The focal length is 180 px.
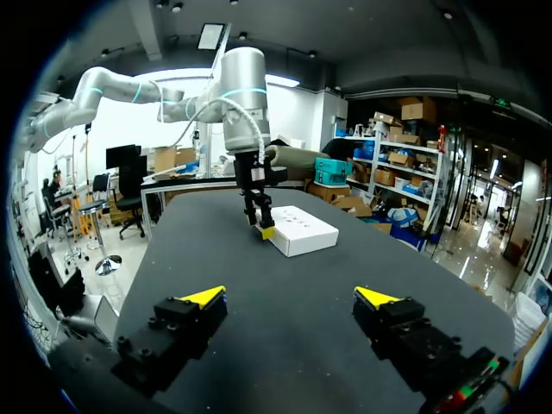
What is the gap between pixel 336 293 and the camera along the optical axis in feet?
0.93

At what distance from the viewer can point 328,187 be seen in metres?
2.11

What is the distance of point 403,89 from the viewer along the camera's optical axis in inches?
73.53

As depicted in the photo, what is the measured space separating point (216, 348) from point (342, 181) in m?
2.25

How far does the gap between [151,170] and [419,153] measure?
164.32 inches

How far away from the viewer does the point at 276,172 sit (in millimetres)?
387

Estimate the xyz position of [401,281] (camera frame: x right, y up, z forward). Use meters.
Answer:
(0.241, -0.130, 0.314)

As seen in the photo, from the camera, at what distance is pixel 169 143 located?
238.3 cm

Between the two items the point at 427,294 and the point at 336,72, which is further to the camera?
the point at 336,72

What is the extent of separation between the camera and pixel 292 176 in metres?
2.33

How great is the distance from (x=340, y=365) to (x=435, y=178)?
2.61 m

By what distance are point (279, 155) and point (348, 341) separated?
6.631 ft

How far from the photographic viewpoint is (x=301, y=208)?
28.95 inches

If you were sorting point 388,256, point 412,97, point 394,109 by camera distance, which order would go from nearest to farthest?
1. point 388,256
2. point 412,97
3. point 394,109

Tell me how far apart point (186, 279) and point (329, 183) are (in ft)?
6.67

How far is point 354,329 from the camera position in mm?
210

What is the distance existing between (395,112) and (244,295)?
354.2 centimetres

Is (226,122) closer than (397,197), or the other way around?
(226,122)

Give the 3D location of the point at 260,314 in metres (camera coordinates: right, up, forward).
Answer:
(-0.040, -0.134, 0.232)

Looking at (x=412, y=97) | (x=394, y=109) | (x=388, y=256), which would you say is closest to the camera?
(x=388, y=256)

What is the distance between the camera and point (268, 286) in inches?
11.44

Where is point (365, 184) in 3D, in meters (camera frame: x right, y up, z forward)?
(1.366, 0.641, 2.951)

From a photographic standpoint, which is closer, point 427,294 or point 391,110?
point 427,294
